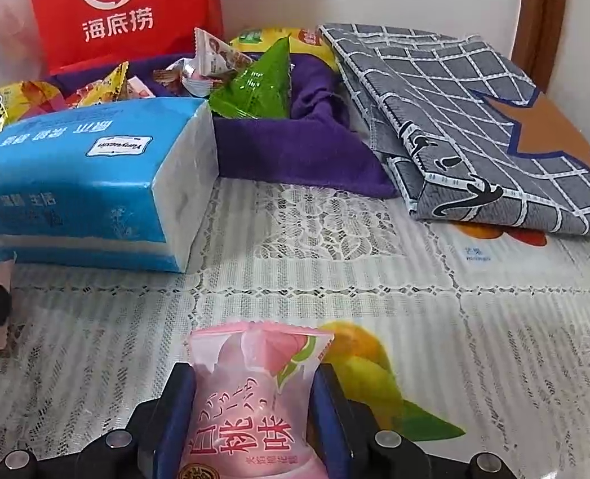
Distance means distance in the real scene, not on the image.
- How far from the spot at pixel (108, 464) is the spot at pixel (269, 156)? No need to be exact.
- My estimate is 0.18 metres.
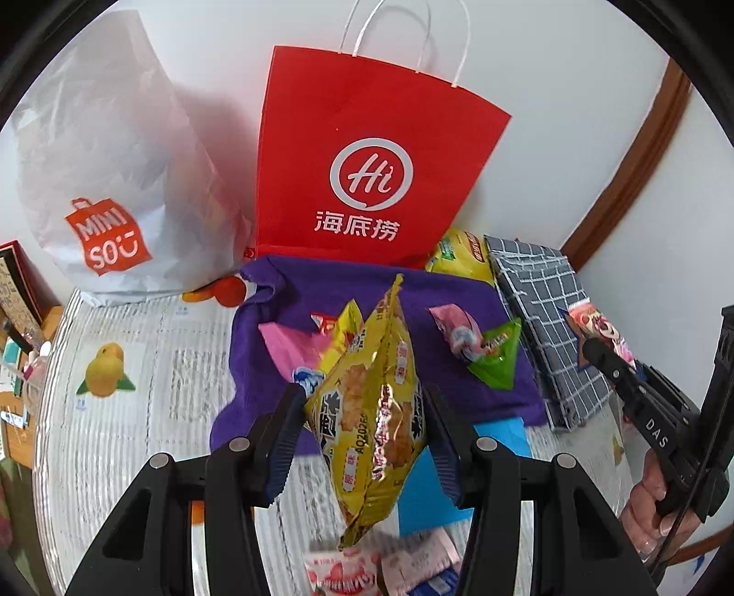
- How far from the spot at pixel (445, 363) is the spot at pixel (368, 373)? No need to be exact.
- My estimate is 0.27 metres.
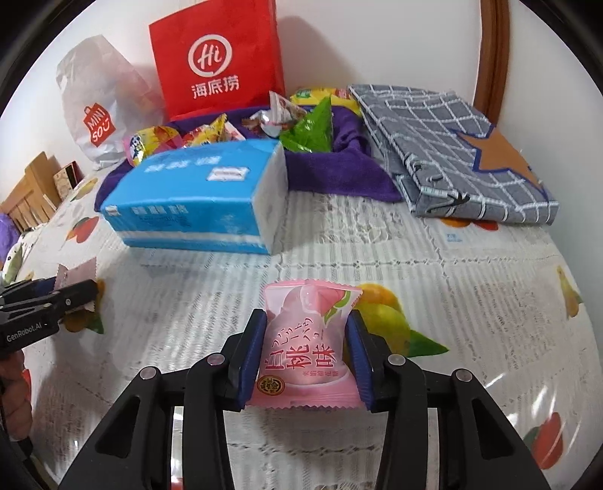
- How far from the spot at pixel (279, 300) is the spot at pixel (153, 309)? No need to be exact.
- My estimate is 0.10 metres.
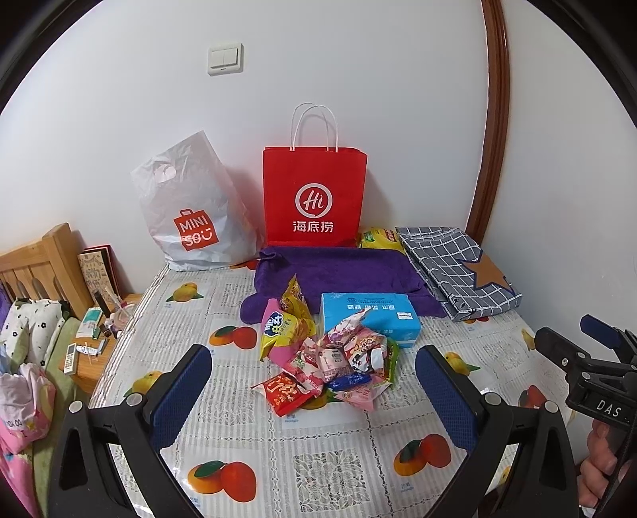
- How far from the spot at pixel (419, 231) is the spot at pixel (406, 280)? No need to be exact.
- My estimate is 0.22 metres.
